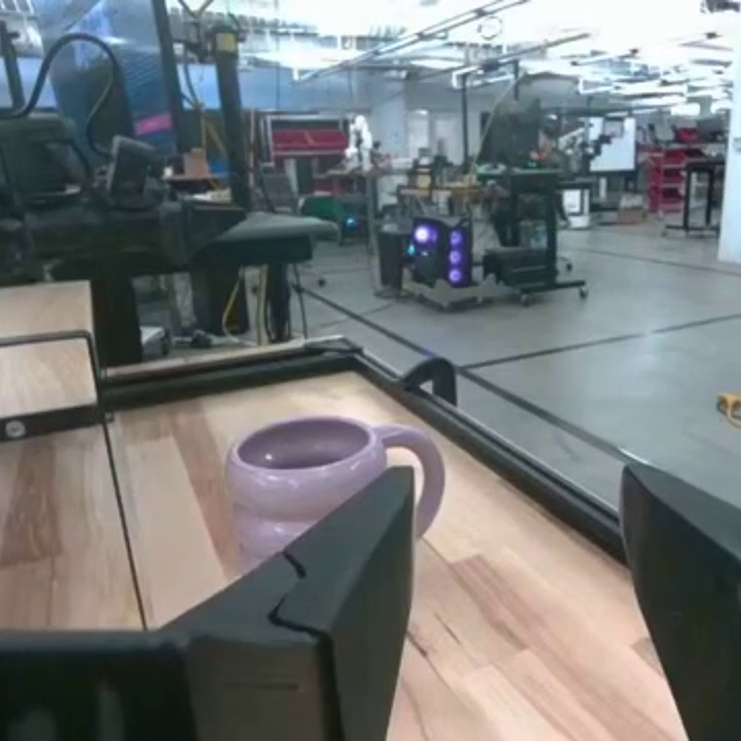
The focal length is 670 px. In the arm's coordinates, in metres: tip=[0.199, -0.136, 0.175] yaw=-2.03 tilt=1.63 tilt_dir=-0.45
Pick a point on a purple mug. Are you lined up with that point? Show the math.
Purple mug: at (303, 453)
Where the gripper would land if lowered straight down: below the picture
Gap right in the picture: about -0.095 m
Gap up in the picture: about 0.257 m
Picture right, in the arm's axes = (cos(yaw), sin(yaw)) = (cos(-2.03), sin(-2.03)) = (-0.443, -0.896)
Picture up, in the arm's axes = (-sin(yaw), cos(yaw)) = (0.896, -0.443)
Move = gap right * picture right + gap up * picture up = -0.095 * (-0.443, -0.896) + 0.257 * (0.896, -0.443) = (0.272, -0.029) m
New position = tip + move = (0.199, -0.136) + (0.272, -0.029) = (0.471, -0.165) m
Distance to move = sqrt(0.272^2 + (-0.029)^2) = 0.274 m
Lined up (within 0.02 m)? 0.274 >= 0.02, so no
